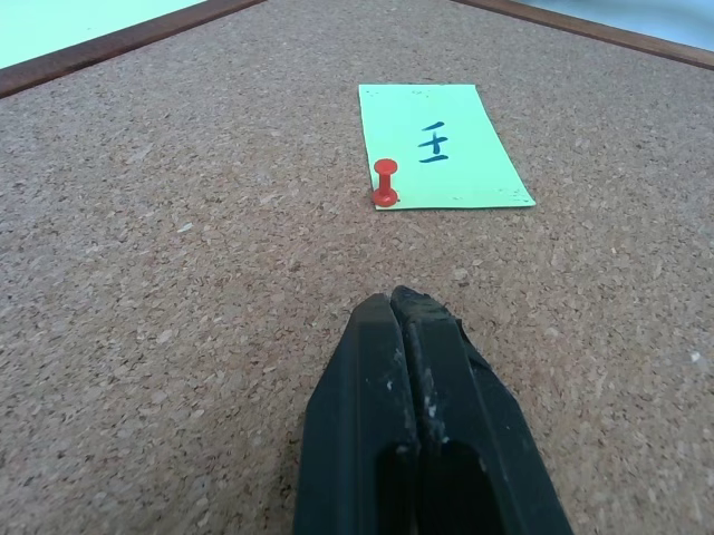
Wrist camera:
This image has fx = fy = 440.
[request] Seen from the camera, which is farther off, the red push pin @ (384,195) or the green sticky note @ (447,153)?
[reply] The green sticky note.
